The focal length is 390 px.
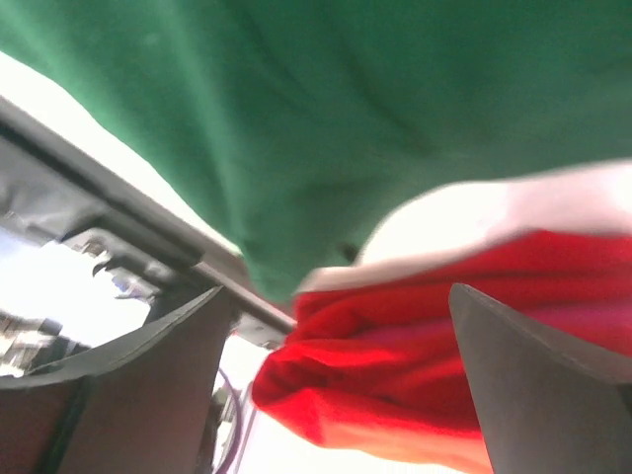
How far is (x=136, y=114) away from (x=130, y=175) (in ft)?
0.182

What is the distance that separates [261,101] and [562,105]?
0.282 feet

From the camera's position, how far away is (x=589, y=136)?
109mm

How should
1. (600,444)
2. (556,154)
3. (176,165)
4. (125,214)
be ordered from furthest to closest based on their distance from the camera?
1. (125,214)
2. (176,165)
3. (556,154)
4. (600,444)

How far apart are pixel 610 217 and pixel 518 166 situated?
0.044 m

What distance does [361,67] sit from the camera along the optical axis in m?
0.104

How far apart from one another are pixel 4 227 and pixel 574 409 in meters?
0.338

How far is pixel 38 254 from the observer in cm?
29.7

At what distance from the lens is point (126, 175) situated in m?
0.188

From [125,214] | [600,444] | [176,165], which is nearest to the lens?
[600,444]

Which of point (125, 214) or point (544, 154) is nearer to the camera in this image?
point (544, 154)

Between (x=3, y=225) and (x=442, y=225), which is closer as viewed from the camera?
(x=442, y=225)

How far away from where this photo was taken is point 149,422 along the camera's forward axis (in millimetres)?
87

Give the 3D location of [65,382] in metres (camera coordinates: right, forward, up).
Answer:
(-0.040, 0.061, -0.022)

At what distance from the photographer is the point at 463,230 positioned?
0.526 feet

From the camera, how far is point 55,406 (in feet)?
0.192

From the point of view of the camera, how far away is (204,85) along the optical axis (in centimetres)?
12.0

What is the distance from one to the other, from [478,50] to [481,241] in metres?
0.089

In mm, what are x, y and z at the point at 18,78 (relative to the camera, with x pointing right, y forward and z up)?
(-111, 142, 61)

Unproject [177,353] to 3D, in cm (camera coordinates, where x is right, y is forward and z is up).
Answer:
(-3.6, 9.9, -2.9)

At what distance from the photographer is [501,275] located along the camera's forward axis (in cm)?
16.9

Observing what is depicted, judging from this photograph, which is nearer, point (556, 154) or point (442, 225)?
point (556, 154)

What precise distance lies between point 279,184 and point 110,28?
72mm
